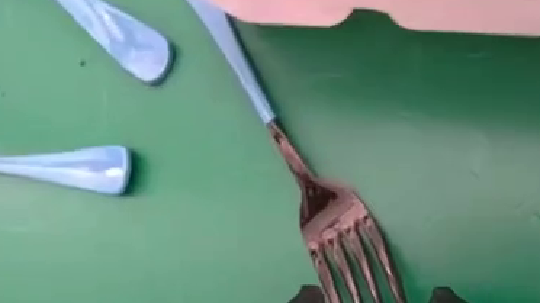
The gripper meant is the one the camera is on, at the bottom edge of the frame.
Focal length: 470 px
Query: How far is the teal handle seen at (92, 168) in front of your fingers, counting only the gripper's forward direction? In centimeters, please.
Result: 7.1 cm forward.
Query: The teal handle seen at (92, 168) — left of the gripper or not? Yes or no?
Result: yes
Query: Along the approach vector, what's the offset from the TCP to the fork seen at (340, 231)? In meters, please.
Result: The fork seen at (340, 231) is 0.033 m ahead.
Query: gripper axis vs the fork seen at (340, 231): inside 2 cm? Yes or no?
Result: yes
